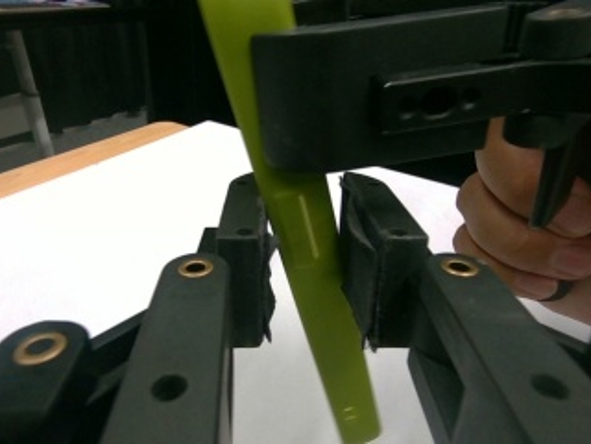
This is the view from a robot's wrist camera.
camera depth of the spot at (24, 169) ... 47.2 cm
camera depth of the spot at (34, 63) ... 187.8 cm
camera depth of the case at (322, 306) ... 10.6 cm
camera depth of the spot at (242, 215) ... 8.7 cm
camera depth of the spot at (185, 295) ... 6.6 cm
camera depth of the spot at (74, 117) ... 214.2 cm
the spot at (71, 110) camera distance ... 210.9 cm
